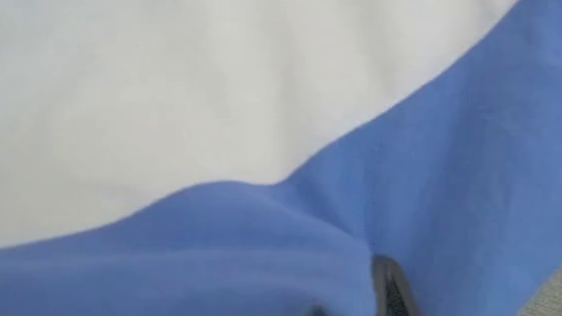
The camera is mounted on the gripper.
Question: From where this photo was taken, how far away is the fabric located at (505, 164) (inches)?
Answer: 4.4 in

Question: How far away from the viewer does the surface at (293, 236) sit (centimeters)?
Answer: 11.4 cm

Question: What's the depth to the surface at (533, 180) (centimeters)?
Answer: 11.1 cm

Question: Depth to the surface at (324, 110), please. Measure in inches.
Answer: 5.2 in

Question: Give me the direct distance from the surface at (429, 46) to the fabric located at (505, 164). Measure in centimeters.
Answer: 4.0 cm

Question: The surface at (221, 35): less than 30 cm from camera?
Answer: yes

